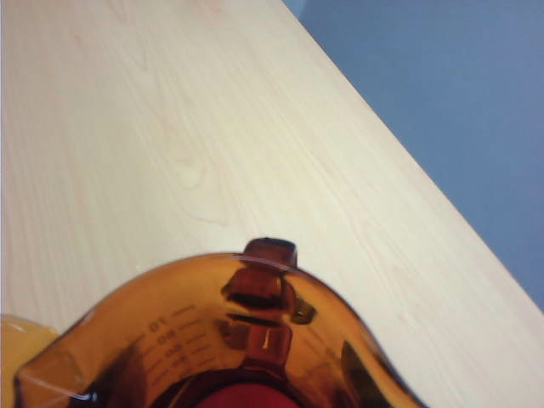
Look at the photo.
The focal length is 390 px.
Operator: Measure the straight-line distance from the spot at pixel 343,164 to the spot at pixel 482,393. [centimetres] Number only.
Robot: 32.2
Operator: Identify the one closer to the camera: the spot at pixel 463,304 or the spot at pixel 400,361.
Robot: spot at pixel 400,361
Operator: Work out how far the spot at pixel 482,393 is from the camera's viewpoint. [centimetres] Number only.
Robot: 40.4
